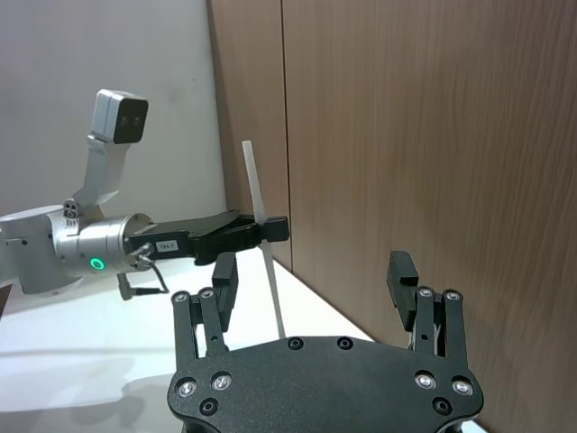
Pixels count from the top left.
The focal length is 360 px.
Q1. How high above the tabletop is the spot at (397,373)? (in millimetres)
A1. 284 mm

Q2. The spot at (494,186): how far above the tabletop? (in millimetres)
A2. 268 mm

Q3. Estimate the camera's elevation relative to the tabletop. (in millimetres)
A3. 357 mm

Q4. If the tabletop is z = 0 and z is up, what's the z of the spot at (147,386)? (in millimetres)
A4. 0 mm

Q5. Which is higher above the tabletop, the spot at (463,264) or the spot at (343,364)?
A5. the spot at (343,364)

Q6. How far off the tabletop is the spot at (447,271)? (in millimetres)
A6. 165 mm

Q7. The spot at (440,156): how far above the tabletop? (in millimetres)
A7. 286 mm

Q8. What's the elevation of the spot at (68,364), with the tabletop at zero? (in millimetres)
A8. 0 mm

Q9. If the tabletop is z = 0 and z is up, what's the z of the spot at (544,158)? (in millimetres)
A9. 298 mm

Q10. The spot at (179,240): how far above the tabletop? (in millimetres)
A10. 238 mm

